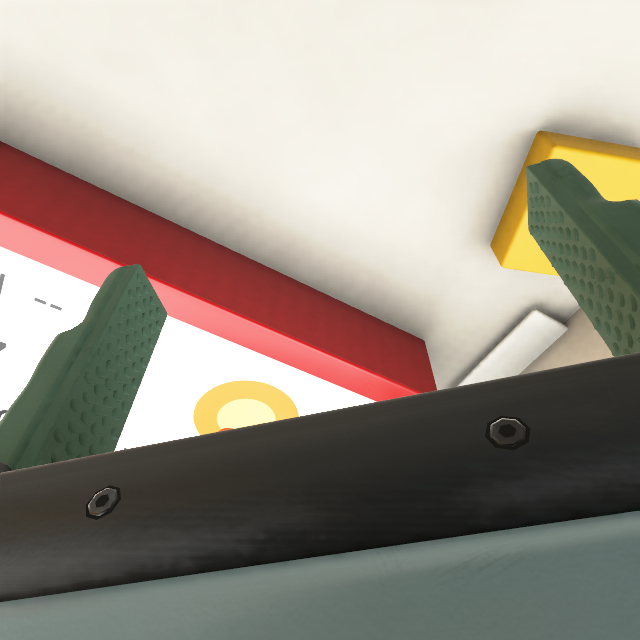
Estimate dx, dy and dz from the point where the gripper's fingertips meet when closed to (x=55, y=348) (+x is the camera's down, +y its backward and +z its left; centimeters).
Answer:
(2.8, 2.5, 6.7)

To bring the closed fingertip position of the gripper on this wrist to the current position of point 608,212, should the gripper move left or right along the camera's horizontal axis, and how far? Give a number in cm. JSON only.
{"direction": "right", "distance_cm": 5.7}

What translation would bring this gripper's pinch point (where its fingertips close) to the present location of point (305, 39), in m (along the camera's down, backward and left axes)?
(-0.091, -0.058, 0.009)

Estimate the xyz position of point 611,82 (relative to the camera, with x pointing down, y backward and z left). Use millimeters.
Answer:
(-100, -219, -123)

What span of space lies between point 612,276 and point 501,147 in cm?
15.9

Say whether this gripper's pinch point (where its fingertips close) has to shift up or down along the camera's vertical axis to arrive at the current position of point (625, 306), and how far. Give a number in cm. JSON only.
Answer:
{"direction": "down", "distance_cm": 1.9}

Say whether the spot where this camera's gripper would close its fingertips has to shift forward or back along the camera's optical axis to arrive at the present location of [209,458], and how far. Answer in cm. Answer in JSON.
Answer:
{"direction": "back", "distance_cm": 8.4}

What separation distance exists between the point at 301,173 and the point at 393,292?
8.3 centimetres

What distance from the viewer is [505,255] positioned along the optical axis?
24.6cm

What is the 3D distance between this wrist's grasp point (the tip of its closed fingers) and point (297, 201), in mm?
107

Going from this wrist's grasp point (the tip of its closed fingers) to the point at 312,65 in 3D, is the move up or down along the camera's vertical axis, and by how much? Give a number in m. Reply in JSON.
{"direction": "up", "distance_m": 0.084}

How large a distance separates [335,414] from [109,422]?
0.075 metres

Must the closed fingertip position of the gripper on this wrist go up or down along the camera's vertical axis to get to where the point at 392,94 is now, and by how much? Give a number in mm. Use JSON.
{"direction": "up", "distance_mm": 75}

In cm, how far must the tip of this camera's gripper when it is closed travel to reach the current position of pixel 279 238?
11.6

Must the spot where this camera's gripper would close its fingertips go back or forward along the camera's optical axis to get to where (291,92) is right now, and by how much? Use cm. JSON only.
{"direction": "forward", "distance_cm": 7.0}

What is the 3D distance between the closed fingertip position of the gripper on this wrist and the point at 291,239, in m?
0.115

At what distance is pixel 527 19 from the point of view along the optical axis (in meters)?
0.205

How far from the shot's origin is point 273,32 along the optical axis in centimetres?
20.7

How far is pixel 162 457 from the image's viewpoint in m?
0.070

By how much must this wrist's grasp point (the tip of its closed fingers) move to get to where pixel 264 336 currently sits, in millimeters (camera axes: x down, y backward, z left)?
(29, -86, 28)
